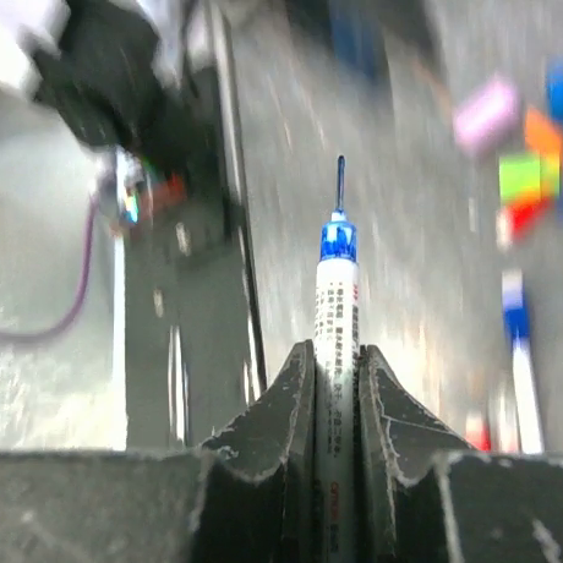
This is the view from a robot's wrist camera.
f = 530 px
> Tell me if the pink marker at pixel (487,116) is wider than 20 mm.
Yes
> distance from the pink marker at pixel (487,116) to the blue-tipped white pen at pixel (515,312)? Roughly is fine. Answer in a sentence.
The segment joining the pink marker at pixel (487,116) and the blue-tipped white pen at pixel (515,312) has a length of 132 mm.
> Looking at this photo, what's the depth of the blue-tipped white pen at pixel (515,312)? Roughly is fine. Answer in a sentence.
The z-distance from the camera to the blue-tipped white pen at pixel (515,312) is 292 mm.
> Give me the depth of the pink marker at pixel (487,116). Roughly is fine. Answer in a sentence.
The pink marker at pixel (487,116) is at a depth of 337 mm.
